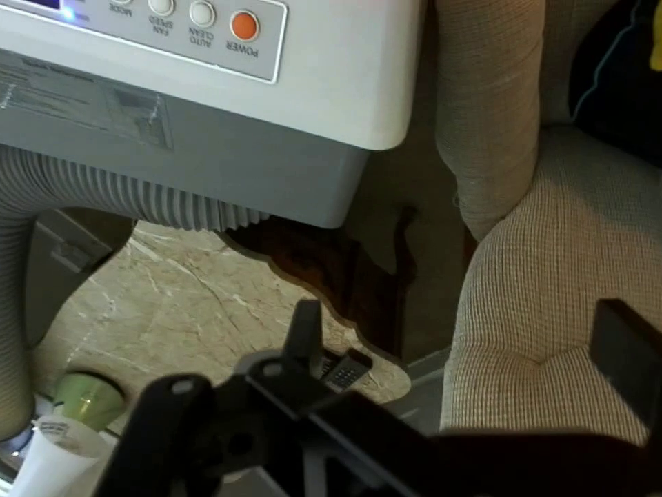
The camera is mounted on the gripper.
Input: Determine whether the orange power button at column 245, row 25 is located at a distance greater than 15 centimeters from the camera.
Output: yes
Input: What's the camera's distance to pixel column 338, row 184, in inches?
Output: Its depth is about 16 inches.
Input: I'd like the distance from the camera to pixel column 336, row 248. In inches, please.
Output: Around 40 inches.
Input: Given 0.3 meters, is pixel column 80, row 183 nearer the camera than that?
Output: no
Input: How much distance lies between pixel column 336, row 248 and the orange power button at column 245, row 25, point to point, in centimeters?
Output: Best guess: 71 centimeters.
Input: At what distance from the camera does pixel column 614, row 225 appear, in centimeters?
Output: Roughly 64 centimeters.
